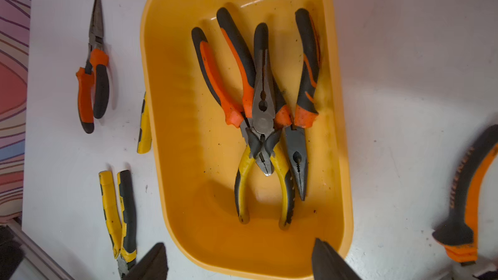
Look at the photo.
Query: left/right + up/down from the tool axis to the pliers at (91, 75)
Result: Left: 24.3 centimeters, up: 1.8 centimeters
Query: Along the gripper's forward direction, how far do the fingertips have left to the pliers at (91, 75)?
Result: 26.7 centimeters
